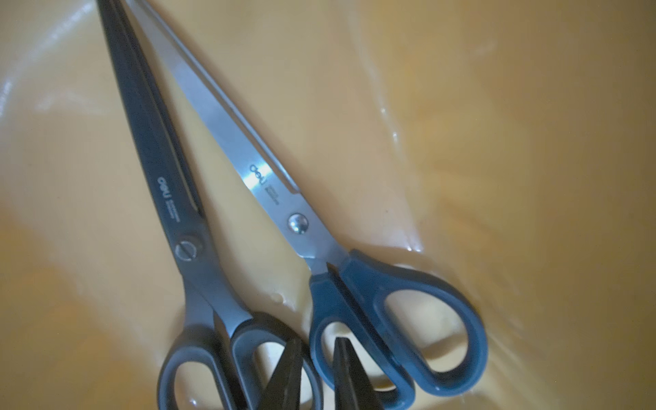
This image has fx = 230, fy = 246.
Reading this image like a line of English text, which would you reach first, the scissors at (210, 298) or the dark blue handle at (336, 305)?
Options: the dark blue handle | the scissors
the scissors
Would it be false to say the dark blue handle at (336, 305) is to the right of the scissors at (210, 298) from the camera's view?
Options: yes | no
no
